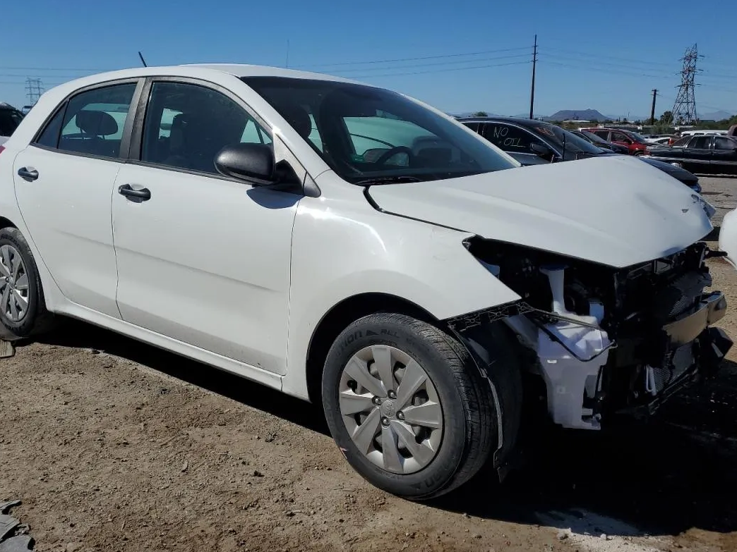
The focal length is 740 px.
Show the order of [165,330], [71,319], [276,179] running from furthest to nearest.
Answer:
[71,319] → [165,330] → [276,179]

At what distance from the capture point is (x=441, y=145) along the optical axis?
12.8ft

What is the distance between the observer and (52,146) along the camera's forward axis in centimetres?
449

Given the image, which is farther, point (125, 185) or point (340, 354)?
point (125, 185)

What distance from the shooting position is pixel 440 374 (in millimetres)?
2723

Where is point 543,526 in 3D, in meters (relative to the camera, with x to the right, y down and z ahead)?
(0.68, 0.98, 2.87)

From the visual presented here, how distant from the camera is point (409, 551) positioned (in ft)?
8.76

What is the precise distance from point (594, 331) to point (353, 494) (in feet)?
3.96

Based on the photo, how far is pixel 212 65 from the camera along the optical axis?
390cm

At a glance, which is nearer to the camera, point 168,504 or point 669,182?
point 168,504

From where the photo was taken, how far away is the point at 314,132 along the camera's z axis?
343cm

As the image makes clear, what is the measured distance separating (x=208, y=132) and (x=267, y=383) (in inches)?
51.7

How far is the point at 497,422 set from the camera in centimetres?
270

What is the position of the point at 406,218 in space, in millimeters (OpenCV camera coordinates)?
(148, -224, 2883)

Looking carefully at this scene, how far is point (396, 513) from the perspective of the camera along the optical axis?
2927 mm

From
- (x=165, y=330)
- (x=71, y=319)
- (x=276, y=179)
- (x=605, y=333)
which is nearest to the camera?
(x=605, y=333)

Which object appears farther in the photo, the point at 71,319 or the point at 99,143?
the point at 71,319

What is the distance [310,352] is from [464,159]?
1365 millimetres

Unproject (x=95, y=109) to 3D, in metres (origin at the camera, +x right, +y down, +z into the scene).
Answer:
(-1.61, -0.98, 4.32)

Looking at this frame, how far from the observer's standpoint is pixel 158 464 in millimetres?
3278

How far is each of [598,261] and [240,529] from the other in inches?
65.3

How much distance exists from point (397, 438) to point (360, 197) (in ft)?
3.25

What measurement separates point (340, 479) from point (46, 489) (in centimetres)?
122
